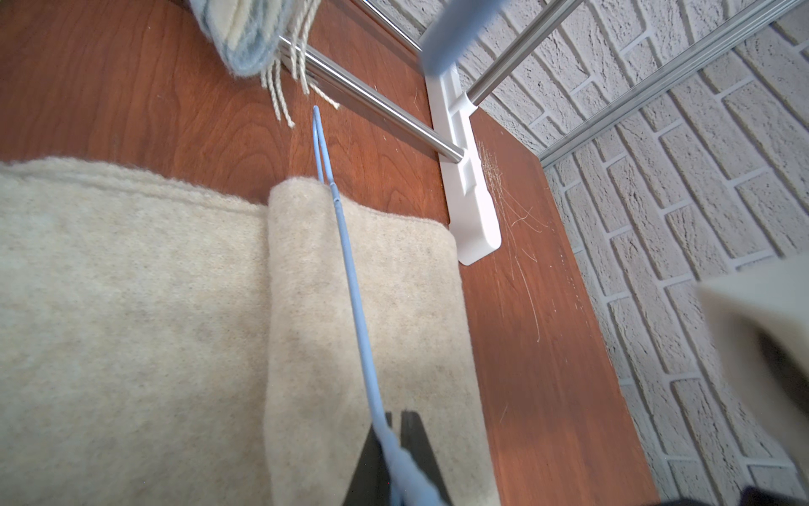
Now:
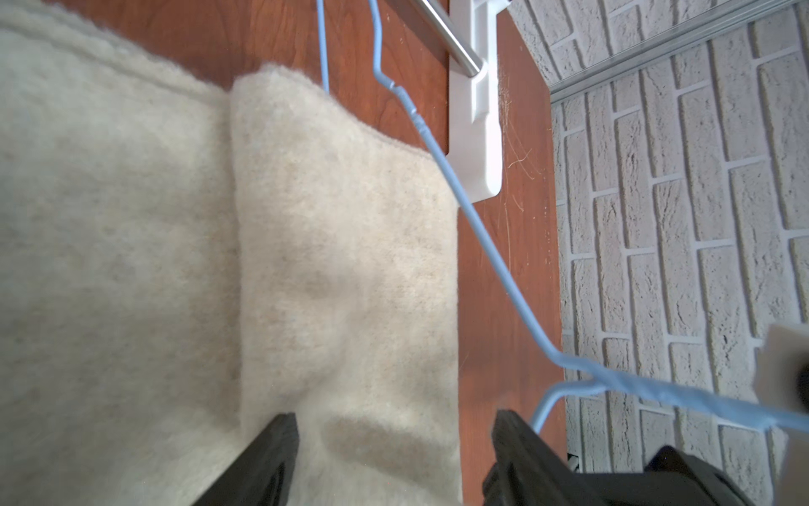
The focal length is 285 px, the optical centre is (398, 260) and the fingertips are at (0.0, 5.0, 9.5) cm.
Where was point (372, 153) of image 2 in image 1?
[368, 223]
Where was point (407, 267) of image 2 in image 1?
[408, 308]
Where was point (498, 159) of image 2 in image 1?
[493, 217]
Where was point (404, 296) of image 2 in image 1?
[408, 333]
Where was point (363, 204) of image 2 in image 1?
[363, 259]
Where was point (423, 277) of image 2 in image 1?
[425, 316]
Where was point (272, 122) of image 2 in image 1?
[292, 207]
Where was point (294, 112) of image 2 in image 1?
[307, 198]
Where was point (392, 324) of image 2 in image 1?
[398, 359]
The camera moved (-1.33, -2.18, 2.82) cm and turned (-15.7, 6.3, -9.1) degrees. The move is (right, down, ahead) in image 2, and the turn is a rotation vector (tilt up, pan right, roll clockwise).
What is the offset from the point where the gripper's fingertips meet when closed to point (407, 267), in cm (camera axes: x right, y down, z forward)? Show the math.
Same point in image 1: (408, 308)
Lens distortion: small, but non-square pixels can throw off triangulation
Depth by eye ≈ 16.6 cm
Right of the camera = (x − centre x) × depth / focal length = (407 − 398) × 16.6 / 285 = 0.5 cm
Down from the camera = (y − centre y) × depth / focal length = (267 − 260) × 16.6 / 285 = 0.4 cm
From the fingertips = (right, down, depth) − fingertips = (0.5, 0.4, 16.6) − (0.0, 5.0, 9.5) = (0.5, -4.6, 7.1) cm
Between the fingers? no
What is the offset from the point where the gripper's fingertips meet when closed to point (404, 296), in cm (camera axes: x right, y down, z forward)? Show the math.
Same point in image 1: (408, 333)
Lens distortion: small, but non-square pixels can throw off triangulation
Depth by eye ≈ 16.2 cm
Right of the camera ≈ 0.3 cm
Down from the camera ≈ 1.9 cm
From the fingertips = (right, down, depth) − fingertips = (0.3, 1.9, 16.2) − (0.0, 5.0, 9.5) = (0.3, -3.1, 6.7) cm
Between the fingers? no
